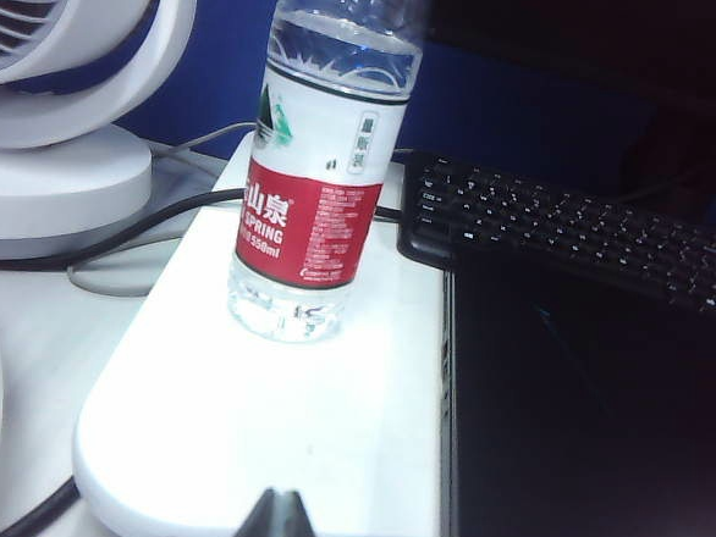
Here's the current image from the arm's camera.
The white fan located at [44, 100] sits 0.389 metres from the gripper's fingertips.
